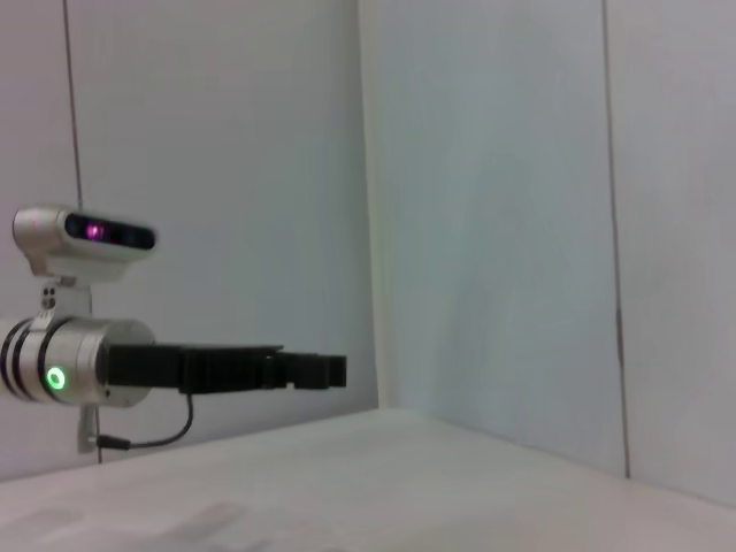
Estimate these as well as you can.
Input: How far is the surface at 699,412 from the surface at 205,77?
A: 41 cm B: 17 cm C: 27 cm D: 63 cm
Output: D
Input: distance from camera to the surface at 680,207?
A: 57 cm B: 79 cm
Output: A
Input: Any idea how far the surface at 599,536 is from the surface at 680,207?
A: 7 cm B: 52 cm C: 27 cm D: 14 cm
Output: C
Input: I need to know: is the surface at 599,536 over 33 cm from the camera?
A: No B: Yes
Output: B
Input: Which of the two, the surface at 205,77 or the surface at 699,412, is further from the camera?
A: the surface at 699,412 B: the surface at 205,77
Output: B
